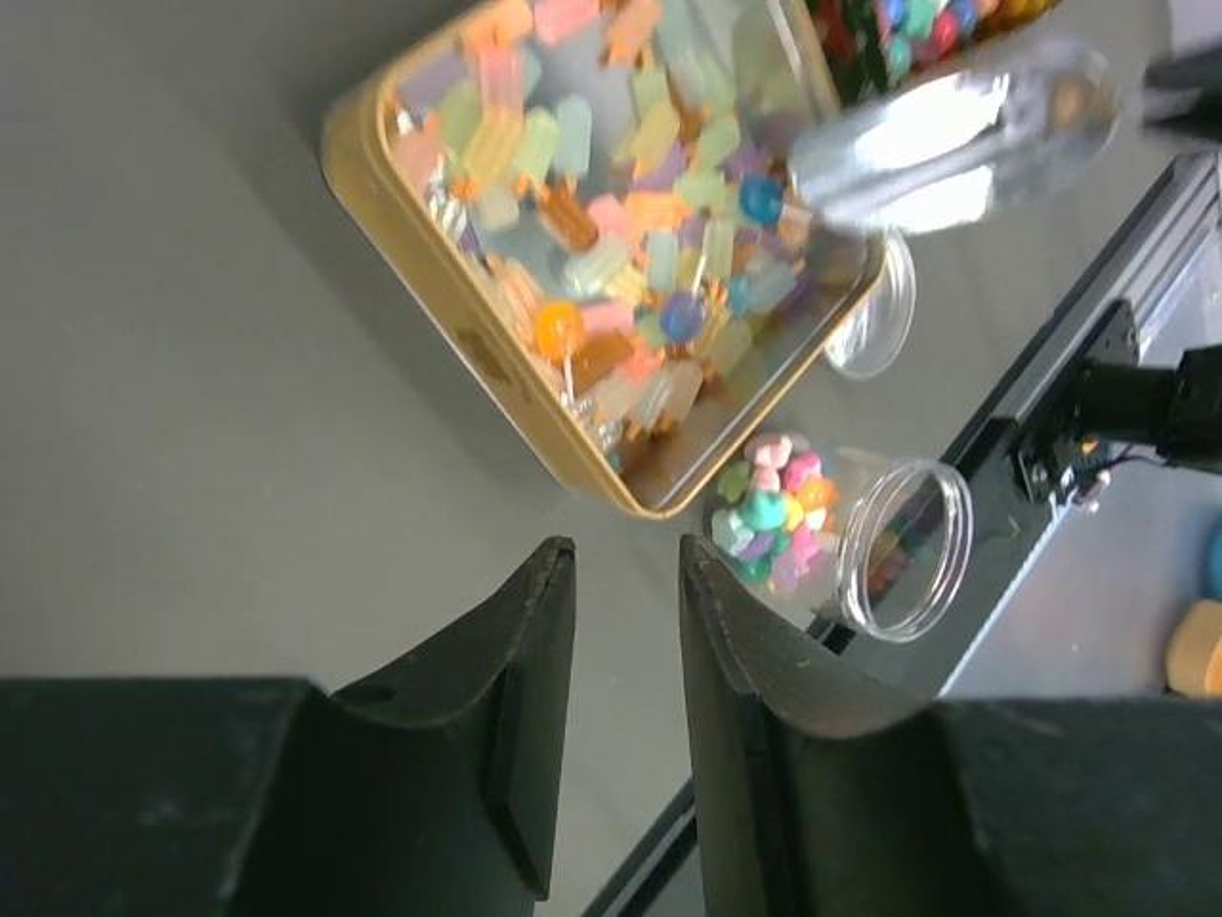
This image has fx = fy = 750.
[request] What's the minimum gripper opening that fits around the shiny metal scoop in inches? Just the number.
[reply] 2.1
